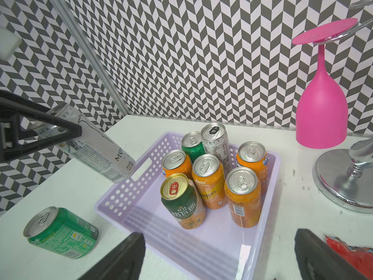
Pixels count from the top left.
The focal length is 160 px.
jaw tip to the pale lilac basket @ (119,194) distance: 37.1 centimeters
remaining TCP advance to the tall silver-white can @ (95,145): 15.8 centimeters
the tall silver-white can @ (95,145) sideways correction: left by 18.6 centimeters
